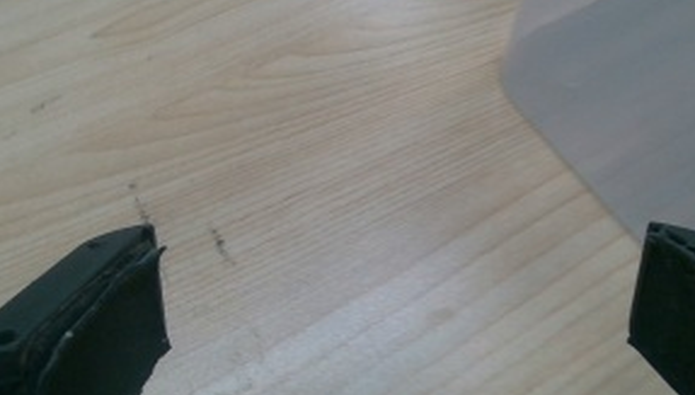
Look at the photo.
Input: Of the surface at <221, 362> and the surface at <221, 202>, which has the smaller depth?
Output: surface at <221, 362>
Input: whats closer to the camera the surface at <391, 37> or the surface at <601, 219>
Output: surface at <601, 219>
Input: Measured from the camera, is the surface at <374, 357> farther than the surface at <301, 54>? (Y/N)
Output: N
